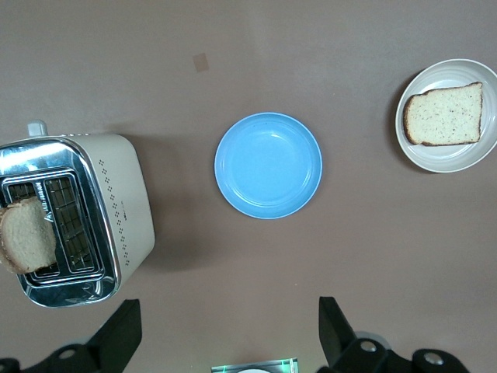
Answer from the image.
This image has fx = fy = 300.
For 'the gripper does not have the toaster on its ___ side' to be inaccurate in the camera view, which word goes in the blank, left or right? left
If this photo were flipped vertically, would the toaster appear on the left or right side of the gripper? left
